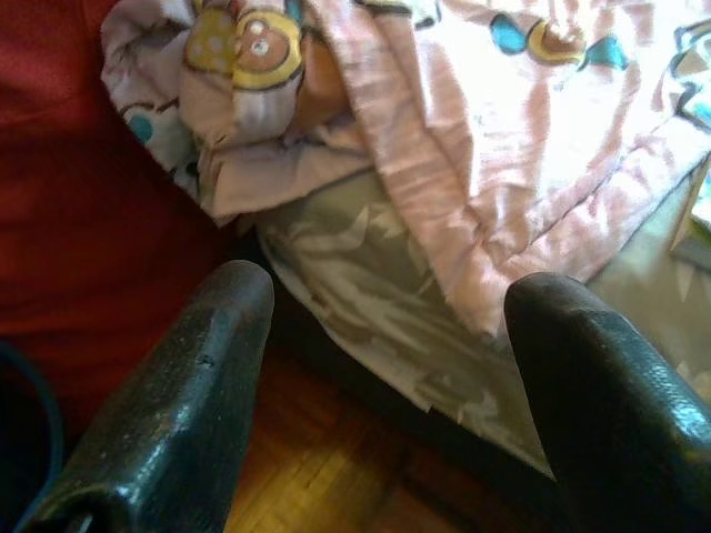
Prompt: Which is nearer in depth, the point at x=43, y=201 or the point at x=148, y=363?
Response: The point at x=148, y=363.

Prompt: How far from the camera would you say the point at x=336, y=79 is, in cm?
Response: ~36.7 cm.

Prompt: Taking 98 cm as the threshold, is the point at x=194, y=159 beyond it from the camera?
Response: No.

